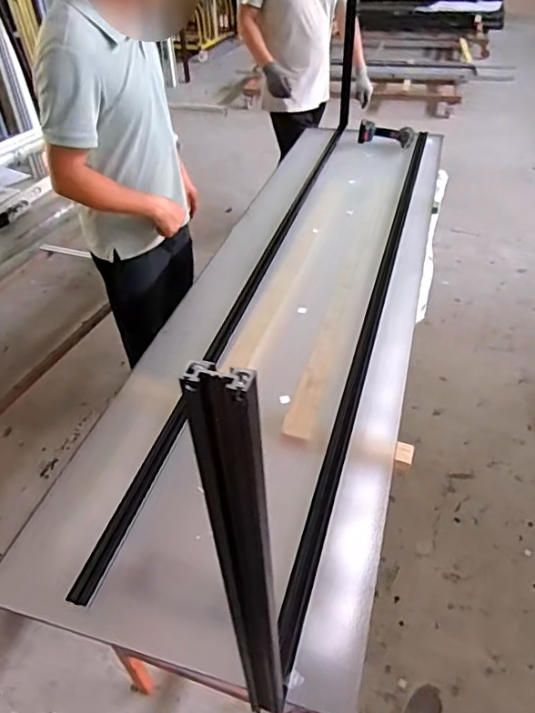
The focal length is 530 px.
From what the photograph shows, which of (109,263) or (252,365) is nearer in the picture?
(252,365)

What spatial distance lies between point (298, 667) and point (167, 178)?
1325 mm

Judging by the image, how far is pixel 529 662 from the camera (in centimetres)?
147.6

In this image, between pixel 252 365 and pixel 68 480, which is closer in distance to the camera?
pixel 68 480

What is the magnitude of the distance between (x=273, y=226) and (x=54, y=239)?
1.501 meters

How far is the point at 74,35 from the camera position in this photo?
1.121 metres

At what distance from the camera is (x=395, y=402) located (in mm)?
1074

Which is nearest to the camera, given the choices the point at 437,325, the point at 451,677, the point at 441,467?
the point at 451,677

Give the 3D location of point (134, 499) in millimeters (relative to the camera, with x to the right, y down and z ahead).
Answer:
(-230, 248, 910)

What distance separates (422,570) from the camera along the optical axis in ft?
5.570

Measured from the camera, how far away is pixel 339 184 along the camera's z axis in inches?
73.18

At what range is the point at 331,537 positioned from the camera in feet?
2.793

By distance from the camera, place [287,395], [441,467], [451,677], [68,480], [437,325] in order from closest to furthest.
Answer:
1. [68,480]
2. [287,395]
3. [451,677]
4. [441,467]
5. [437,325]

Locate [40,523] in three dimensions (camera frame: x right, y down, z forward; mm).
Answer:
(-392, 288, 908)

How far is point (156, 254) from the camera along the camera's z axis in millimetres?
1698

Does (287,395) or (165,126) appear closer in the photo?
(287,395)

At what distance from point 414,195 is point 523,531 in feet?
3.895

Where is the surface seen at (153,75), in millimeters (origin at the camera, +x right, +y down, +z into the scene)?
(-300, -741, 1385)

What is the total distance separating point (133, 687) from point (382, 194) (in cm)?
167.2

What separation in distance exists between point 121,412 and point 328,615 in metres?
0.526

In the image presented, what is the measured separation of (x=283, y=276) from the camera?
56.29 inches

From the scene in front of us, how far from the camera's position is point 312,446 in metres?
1.024

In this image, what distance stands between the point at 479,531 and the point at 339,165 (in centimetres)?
141.6
